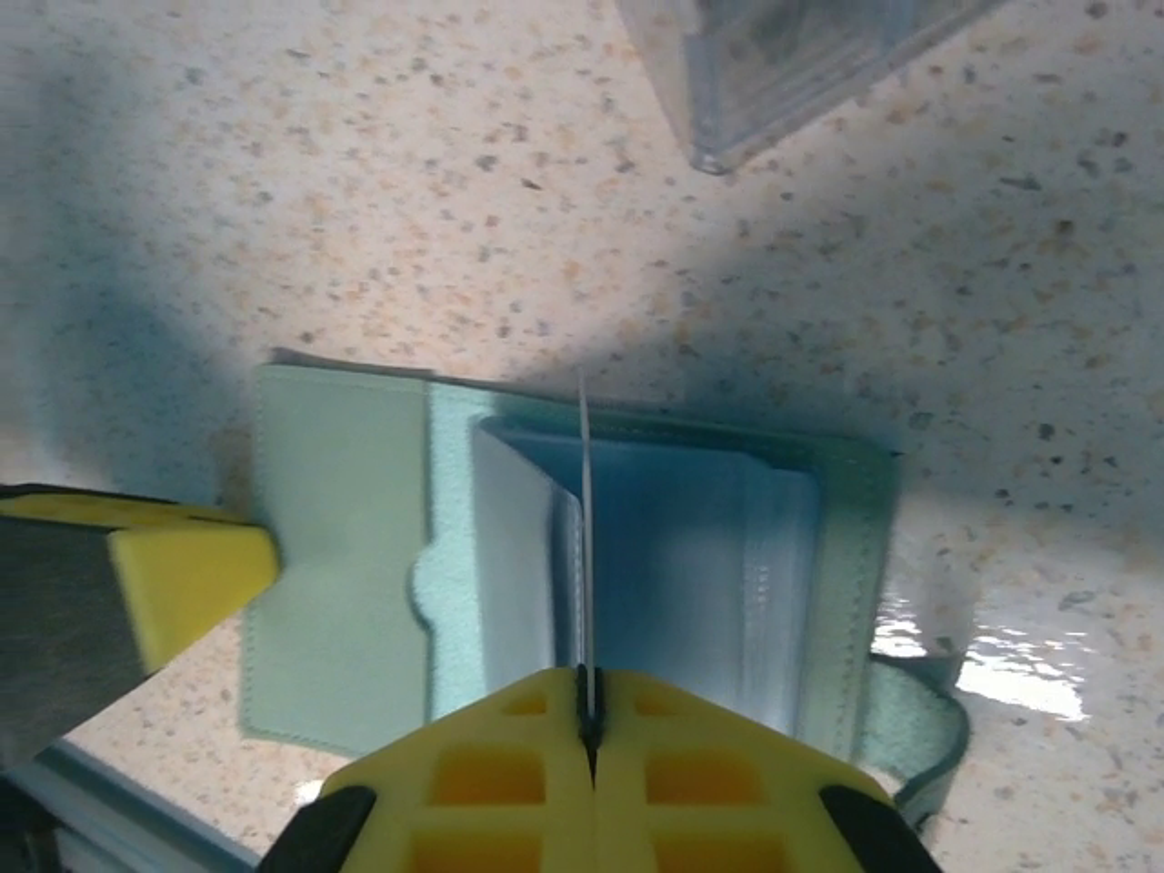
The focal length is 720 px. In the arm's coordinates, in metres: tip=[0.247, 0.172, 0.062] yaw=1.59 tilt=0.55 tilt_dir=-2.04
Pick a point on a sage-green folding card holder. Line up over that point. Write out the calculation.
Sage-green folding card holder: at (346, 548)
Where the gripper would land: (713, 581)
Error right in the image ≈ -0.101 m
Error up in the image ≈ -0.011 m (measured parallel to the ground, though from here the point appears above the landing spot)
Image right, in the arm's axes = (cos(yaw), sin(yaw)) = (cos(1.59), sin(1.59)) = (-0.019, 1.000)
Image up, in the arm's axes = (-sin(yaw), cos(yaw)) = (-1.000, -0.019)
Move = error right × image right + error up × image up = -0.101 × (-0.019, 1.000) + (-0.011) × (-1.000, -0.019) = (0.013, -0.101) m
Target = tip + move = (0.247, 0.172) + (0.013, -0.101) = (0.260, 0.071) m
Distance to move = √(0.013² + (-0.101)²) = 0.102 m
Lined up before the move (within 0.02 m)? 0.102 ≥ 0.02, so no
